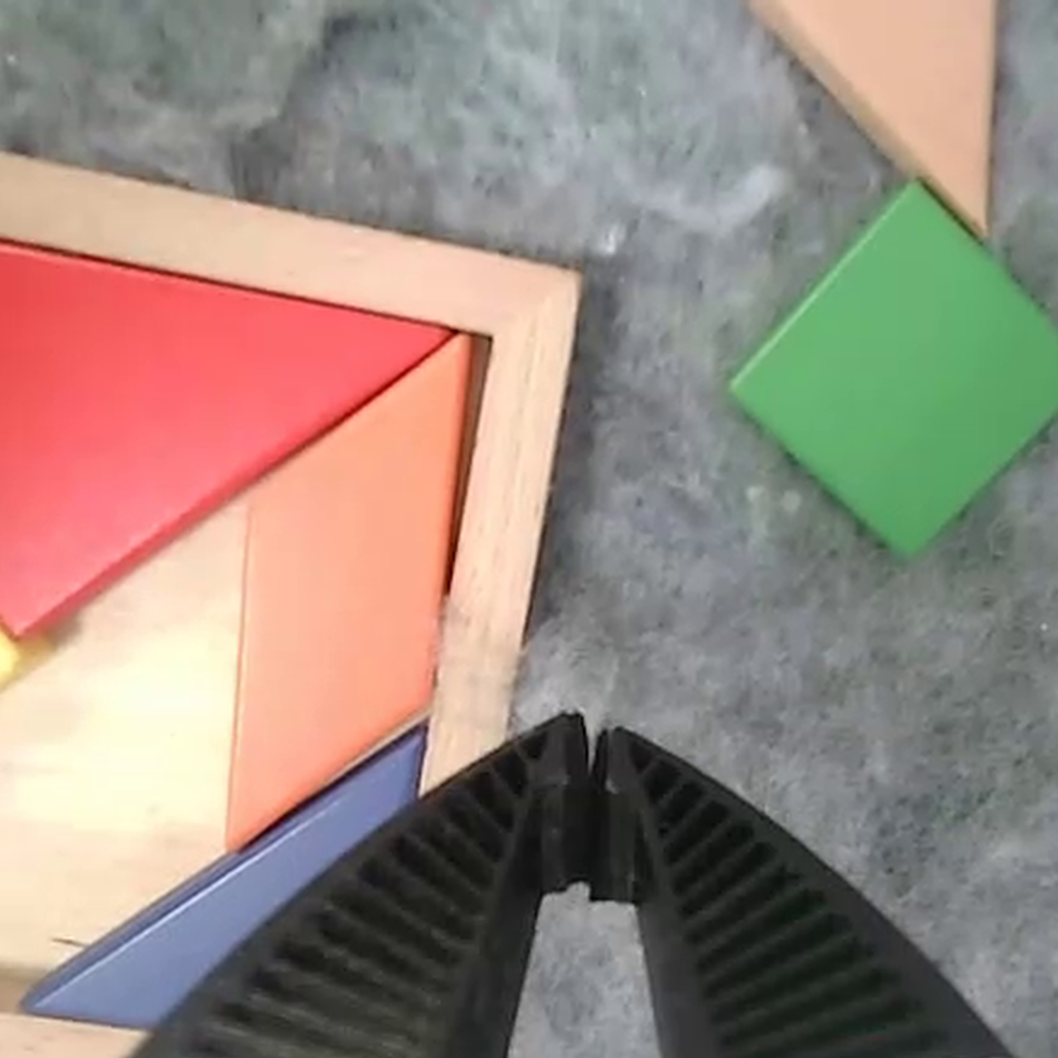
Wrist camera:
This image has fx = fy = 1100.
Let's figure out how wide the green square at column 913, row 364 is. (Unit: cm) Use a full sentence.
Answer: The width of the green square at column 913, row 364 is 3.6 cm.
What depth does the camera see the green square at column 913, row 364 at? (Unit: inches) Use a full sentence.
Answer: From where the picture was taken, the green square at column 913, row 364 is about 5.7 in away.
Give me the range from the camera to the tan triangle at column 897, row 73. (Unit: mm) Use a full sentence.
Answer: The depth of the tan triangle at column 897, row 73 is 138 mm.
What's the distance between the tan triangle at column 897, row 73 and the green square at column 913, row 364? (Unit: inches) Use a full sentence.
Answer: Measured in 3D, the distance from the tan triangle at column 897, row 73 to the green square at column 913, row 364 is 1.4 in.
